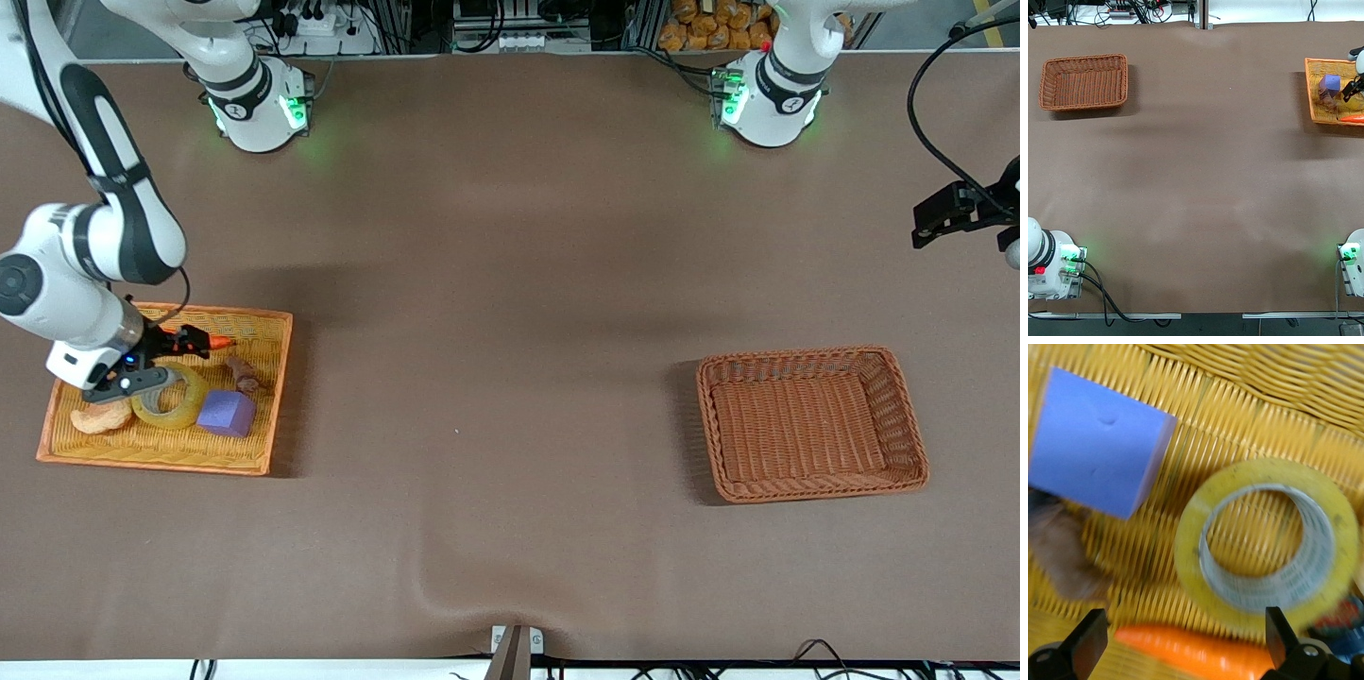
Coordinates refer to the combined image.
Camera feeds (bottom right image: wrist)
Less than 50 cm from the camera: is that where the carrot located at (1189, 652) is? Yes
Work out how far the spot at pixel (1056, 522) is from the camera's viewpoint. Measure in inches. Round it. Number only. 6
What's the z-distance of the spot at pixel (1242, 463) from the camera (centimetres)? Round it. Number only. 14
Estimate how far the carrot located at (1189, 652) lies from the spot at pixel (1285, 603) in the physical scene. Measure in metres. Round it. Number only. 0.08
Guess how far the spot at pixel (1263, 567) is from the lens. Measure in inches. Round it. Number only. 8
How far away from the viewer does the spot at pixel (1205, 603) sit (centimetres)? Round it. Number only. 17
